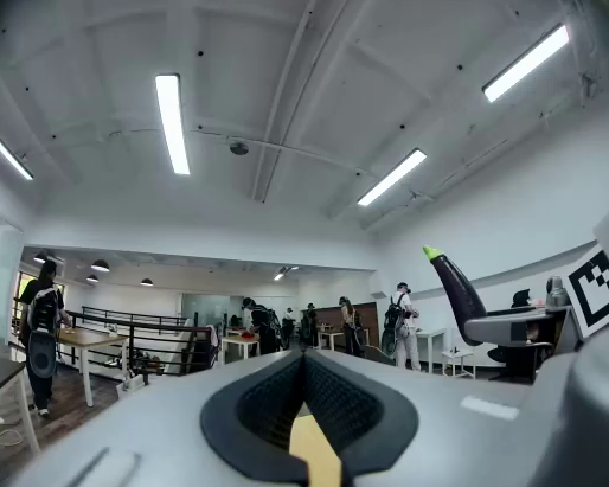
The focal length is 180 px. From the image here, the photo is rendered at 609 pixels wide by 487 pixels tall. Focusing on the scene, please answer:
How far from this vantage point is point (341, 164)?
7.698 ft

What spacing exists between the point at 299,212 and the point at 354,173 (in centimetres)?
142.1

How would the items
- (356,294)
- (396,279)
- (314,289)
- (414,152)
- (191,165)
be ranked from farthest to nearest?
(314,289)
(356,294)
(396,279)
(191,165)
(414,152)

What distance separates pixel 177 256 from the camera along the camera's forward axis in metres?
2.65

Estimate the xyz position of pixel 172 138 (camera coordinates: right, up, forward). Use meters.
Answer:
(-1.316, 1.104, 1.454)

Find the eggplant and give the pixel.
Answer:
(457,282)

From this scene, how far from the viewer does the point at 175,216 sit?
111.46 inches

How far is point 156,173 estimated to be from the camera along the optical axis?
2787mm

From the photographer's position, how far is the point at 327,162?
290.6 cm

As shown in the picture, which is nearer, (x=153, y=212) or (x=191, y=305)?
(x=153, y=212)

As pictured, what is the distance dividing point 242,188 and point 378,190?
2540 mm

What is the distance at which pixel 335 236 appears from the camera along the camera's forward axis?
405.2 centimetres

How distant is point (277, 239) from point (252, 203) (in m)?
0.92

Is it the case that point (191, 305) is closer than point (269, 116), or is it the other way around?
point (269, 116)

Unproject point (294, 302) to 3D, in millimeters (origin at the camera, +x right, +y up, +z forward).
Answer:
(-361, -2098, 6082)

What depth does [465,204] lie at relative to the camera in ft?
8.43

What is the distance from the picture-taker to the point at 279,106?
1.97 m

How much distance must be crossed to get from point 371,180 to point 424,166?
0.99 metres
